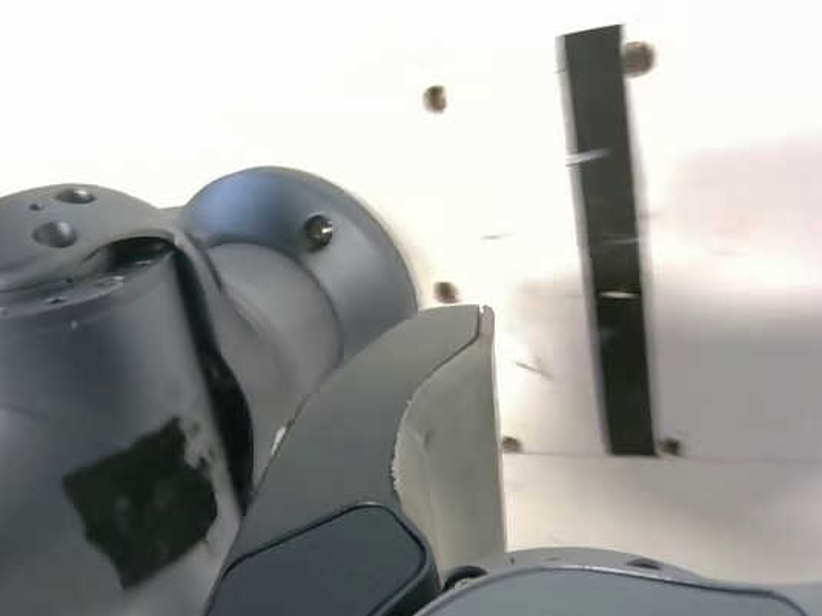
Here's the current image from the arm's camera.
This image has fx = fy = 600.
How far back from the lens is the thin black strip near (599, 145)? Approximately 18.4 cm.
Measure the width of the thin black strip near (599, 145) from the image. Approximately 1.8 cm.
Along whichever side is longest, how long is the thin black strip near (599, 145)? Approximately 14.8 cm.
